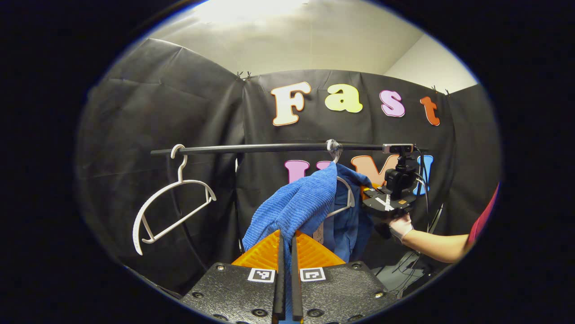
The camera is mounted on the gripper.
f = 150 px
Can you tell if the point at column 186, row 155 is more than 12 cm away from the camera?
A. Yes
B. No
A
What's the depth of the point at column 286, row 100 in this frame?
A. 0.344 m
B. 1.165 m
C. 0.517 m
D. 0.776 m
D
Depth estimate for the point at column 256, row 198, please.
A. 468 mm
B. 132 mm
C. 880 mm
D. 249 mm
C
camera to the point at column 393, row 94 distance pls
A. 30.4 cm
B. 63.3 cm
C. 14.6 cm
B
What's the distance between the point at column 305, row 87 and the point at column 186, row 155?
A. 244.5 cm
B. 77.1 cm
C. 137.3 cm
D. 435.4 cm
B
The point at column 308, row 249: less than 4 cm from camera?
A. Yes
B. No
B
